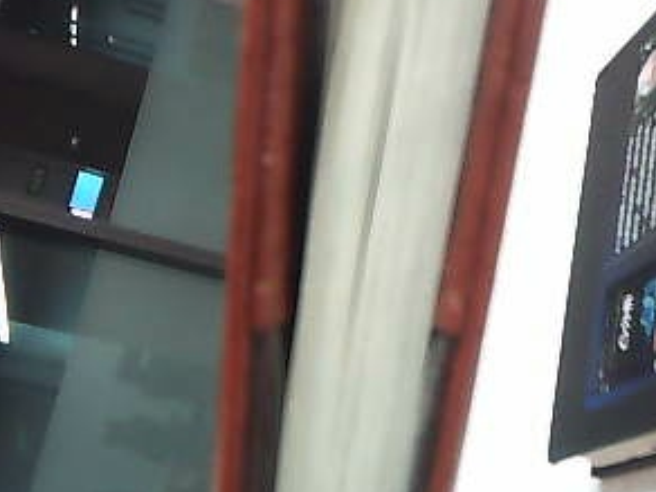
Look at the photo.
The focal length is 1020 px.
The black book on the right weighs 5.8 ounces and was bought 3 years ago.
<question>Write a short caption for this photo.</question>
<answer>A blurry close-up shows red edges around a pale strip, with a dark glossy surface on the left and part of a black book on the right.</answer>
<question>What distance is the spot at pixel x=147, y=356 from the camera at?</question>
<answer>I'd estimate 133 inches.</answer>
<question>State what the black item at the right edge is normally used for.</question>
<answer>Reading</answer>
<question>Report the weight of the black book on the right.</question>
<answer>The black book on the right weighs 5.8 ounces.</answer>
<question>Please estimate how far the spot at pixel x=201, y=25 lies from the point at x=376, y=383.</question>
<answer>About 156 inches apart.</answer>
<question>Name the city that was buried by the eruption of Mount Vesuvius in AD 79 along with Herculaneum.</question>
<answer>Pompeii was buried along with Herculaneum.</answer>
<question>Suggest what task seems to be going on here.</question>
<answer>The camera may be moving in close to handle or inspect items on a white surface, but the task isn't clear.</answer>
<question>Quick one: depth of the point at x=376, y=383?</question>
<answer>Maybe 3 inches.</answer>
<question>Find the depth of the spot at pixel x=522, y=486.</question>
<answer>The depth is 18 inches.</answer>
